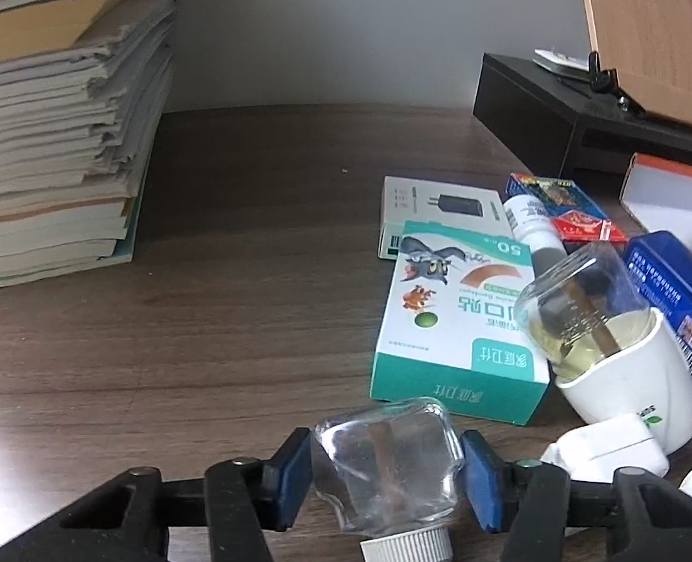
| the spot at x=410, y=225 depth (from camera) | 9.8 inches |
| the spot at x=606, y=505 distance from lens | 3.2 inches |
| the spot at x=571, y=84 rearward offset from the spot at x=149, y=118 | 3.5 inches |
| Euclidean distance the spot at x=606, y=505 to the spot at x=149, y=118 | 13.3 inches |
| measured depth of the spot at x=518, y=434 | 7.2 inches |
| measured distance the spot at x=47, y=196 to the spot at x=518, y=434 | 10.3 inches |
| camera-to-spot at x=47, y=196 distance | 8.4 inches |
